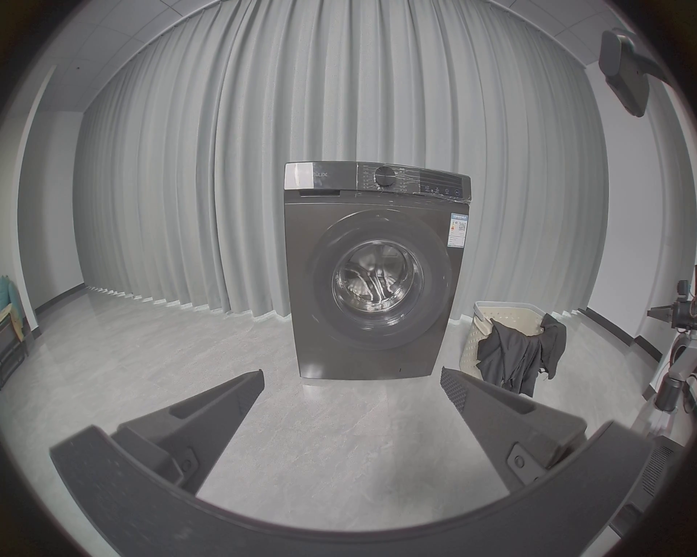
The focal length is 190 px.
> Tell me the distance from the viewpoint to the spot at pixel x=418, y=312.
24.3 inches
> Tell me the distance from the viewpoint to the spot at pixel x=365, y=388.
29.1 inches
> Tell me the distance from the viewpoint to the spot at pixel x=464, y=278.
43.9 inches
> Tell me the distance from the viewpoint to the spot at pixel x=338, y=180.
19.8 inches
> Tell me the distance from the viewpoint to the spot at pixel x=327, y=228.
21.9 inches
